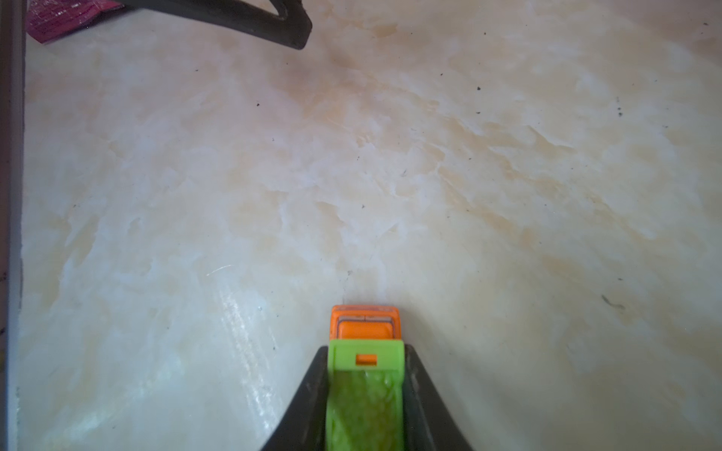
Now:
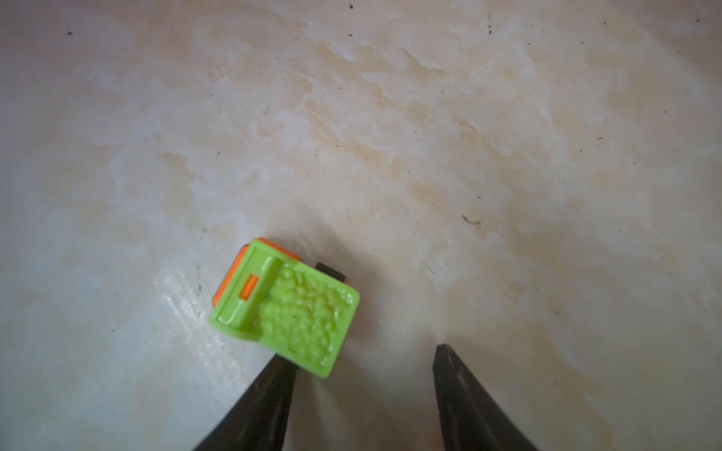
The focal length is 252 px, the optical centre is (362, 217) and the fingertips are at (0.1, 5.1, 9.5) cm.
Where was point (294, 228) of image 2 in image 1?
[429, 283]
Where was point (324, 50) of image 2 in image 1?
[454, 124]
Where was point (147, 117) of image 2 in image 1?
[309, 171]
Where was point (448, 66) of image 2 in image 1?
[576, 144]
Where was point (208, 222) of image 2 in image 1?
[354, 265]
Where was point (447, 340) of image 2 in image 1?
[595, 431]
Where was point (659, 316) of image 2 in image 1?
out of view
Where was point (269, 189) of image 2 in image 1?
[406, 244]
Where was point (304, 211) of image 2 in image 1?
[438, 268]
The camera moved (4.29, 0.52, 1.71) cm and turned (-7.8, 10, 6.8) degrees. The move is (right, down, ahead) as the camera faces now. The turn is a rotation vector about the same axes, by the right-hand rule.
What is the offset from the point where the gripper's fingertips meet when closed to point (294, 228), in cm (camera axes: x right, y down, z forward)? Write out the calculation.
Match in image 1: (429, 283)
Lens distortion: small
With the camera's turn undone = (429, 283) rotated by (7.8, -10, -6.8) degrees = (387, 241)
Parallax in x = 387 - 294 = 93 px
Pixels from centre = 387 - 362 = 25 px
Depth = (focal length * move right - pixels from centre * move ahead) / parallax = (252 * 4.29 - 25 * 1.71) / 93 = (1081.08 - 42.75) / 93 = 1038.33 / 93 = 11.2 cm
Right of the camera = (x - centre x) * depth / focal length = (294 - 362) * 11.2 / 252 = -3.0 cm
Down from the camera = (y - centre y) * depth / focal length = (228 - 217) * 11.2 / 252 = 0.5 cm
Offset = (right, down, depth) - fingertips = (-3.0, 0.5, 11.2) - (0.1, 5.1, 9.5) = (-3.1, -4.6, 1.7) cm
Between the fingers? no
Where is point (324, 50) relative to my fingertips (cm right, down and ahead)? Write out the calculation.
Match in image 1: (454, 124)
Lens distortion: small
With the camera's turn undone = (454, 124) rotated by (7.8, -10, -6.8) degrees = (397, 80)
Parallax in x = 397 - 324 = 73 px
Pixels from centre = 397 - 362 = 35 px
Depth = (focal length * move right - pixels from centre * move ahead) / parallax = (252 * 4.29 - 35 * 1.71) / 73 = (1081.08 - 59.85) / 73 = 1021.23 / 73 = 14.0 cm
Right of the camera: about -2.1 cm
Down from the camera: about -8.7 cm
Offset = (right, down, depth) - fingertips = (-2.1, -8.7, 14.0) - (0.1, 5.1, 9.5) = (-2.2, -13.8, 4.5) cm
Between the fingers? no
